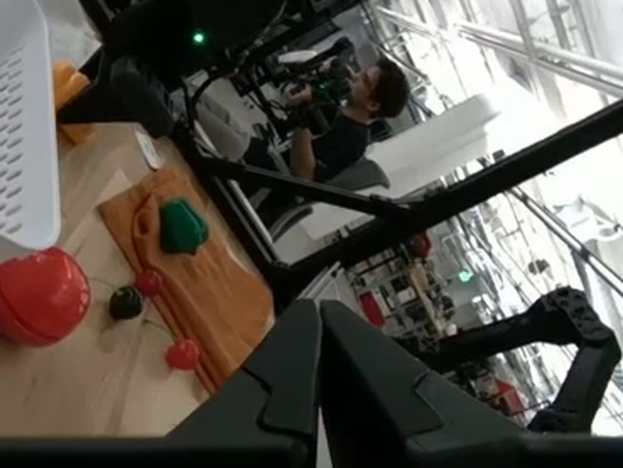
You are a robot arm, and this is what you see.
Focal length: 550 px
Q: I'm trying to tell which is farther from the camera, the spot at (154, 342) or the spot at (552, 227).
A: the spot at (552, 227)
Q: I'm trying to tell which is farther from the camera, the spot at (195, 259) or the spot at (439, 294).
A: the spot at (439, 294)
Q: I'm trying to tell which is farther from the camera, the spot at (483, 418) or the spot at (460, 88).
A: the spot at (460, 88)
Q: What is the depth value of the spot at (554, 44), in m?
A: 3.75 m
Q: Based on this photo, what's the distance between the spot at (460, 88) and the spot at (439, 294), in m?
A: 1.60 m
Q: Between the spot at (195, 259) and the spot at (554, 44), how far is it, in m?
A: 3.84 m
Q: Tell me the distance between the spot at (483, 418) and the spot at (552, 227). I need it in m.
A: 4.48 m
